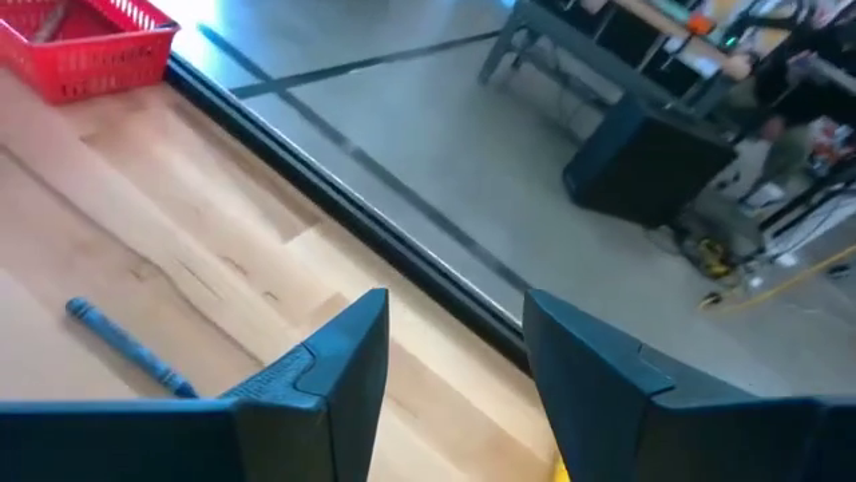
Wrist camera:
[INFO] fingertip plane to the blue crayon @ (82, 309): 0.114 meters
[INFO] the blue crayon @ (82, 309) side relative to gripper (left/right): Left
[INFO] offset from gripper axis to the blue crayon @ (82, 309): 0.202 meters to the left, 0.064 meters down
